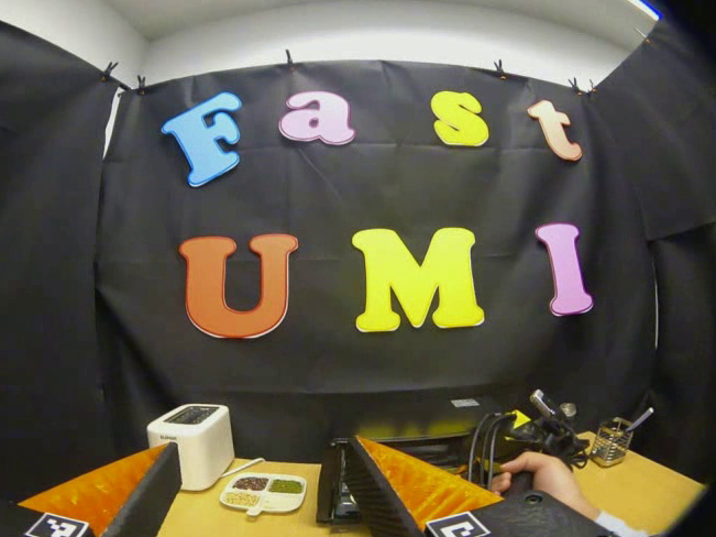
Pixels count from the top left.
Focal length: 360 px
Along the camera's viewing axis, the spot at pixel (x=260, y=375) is 858 millimetres out.
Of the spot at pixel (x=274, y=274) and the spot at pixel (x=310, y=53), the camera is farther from the spot at pixel (x=310, y=53).
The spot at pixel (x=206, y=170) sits 969 millimetres from the camera.
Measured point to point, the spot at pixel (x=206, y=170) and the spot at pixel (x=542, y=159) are 1129 millimetres apart.
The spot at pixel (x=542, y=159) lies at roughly 1064 millimetres from the camera.
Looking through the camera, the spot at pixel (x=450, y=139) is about 1068 millimetres away.
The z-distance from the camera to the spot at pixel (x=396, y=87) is 1080 millimetres.
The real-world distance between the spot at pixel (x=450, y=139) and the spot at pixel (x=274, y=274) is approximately 753 millimetres.
